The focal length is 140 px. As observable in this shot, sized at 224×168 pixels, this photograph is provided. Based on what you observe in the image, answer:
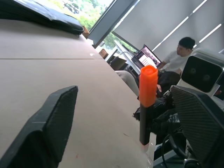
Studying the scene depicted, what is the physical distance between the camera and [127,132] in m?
0.356

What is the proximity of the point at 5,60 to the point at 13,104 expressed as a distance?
98 millimetres

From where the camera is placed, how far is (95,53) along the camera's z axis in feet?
2.072

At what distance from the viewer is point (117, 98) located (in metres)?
0.452

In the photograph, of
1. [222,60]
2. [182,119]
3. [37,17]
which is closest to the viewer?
[182,119]

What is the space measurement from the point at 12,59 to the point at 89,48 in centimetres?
39.7

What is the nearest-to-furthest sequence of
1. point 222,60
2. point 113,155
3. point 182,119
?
point 182,119 < point 222,60 < point 113,155

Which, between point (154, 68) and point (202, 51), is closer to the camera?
point (154, 68)

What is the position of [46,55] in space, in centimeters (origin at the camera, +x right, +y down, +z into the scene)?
(-16.3, -7.2, 34.2)

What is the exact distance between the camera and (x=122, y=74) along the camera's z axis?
0.743 metres

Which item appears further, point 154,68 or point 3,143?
point 3,143

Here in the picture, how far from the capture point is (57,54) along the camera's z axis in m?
0.382

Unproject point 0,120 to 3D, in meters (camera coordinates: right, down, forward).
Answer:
(-0.140, 0.045, 0.170)

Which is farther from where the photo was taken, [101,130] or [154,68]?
[101,130]

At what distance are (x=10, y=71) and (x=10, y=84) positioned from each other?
3.1 cm

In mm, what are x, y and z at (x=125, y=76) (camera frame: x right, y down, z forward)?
(73, -41, 746)

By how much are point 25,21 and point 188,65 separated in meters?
0.425

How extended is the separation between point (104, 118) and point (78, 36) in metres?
0.442

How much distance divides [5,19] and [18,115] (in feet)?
0.887

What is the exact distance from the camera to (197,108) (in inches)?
2.84

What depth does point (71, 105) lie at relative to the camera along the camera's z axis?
0.087m

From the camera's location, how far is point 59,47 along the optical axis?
1.364 ft

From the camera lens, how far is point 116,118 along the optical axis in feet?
1.201
